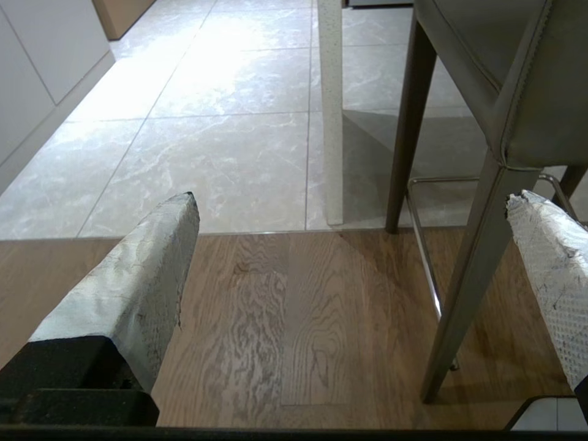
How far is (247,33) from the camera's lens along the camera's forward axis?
2.033 meters

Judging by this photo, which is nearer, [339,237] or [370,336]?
[370,336]

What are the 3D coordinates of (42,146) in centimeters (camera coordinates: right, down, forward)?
(-84.9, -25.0, 139.1)

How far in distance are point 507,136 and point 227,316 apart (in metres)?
0.692

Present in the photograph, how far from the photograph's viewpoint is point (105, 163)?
1.294 metres

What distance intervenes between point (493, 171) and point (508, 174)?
0.014 m

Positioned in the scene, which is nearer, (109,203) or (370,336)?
(370,336)

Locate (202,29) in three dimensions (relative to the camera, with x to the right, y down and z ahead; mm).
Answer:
(-476, -1003, 2115)

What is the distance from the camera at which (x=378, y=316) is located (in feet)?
2.728

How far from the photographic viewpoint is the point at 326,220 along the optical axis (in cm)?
102.7

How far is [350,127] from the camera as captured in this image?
4.409 ft

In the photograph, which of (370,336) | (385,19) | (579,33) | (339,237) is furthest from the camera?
(385,19)

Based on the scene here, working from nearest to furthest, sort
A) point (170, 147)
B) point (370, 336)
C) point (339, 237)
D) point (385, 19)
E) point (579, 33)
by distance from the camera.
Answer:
point (579, 33)
point (370, 336)
point (339, 237)
point (170, 147)
point (385, 19)

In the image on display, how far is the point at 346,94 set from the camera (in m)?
1.510

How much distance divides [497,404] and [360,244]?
446 mm

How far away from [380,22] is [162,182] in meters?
1.460

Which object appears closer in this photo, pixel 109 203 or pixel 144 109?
pixel 109 203

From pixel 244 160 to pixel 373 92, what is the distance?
604mm

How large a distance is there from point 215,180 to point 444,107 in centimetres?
85.2

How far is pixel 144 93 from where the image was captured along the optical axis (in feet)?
5.335

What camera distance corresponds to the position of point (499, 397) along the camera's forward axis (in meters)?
0.694

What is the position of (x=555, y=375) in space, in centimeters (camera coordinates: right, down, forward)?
(49.8, 29.5, 71.0)

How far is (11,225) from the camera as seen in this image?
3.698ft
